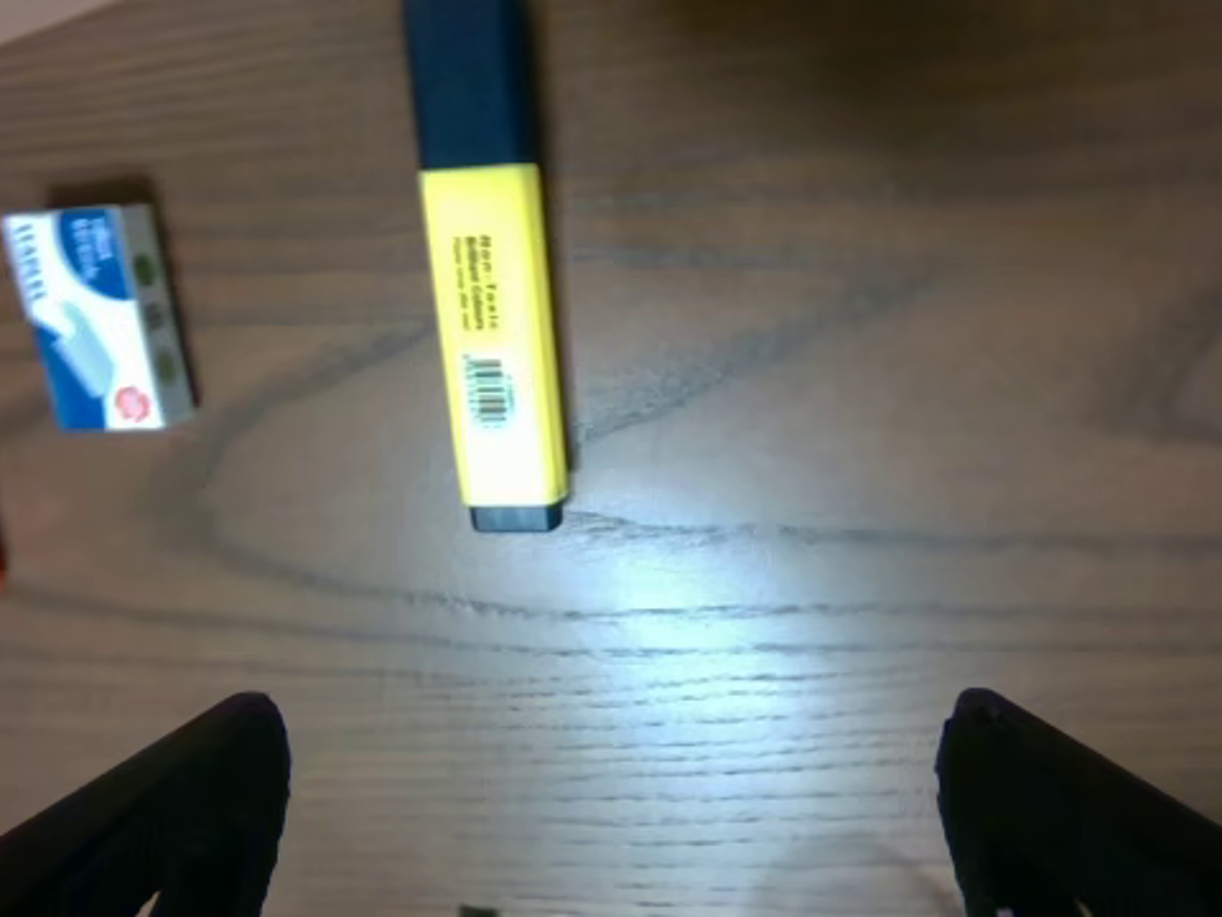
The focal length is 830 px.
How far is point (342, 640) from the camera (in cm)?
22.6
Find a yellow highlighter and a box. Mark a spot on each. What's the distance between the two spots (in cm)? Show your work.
Yellow highlighter: at (497, 284), depth ≈ 17.4 cm
Box: at (85, 253), depth ≈ 18.4 cm
Offset in the image plane ≈ 9.5 cm
Depth offset = 18.4 - 17.4 = 1.0 cm
Total distance = √(offset in the image plane² + depth offset²) = √(9.5² + 1.0²) = 9.6 cm
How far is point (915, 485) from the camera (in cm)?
19.1
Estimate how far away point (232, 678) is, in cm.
23.6
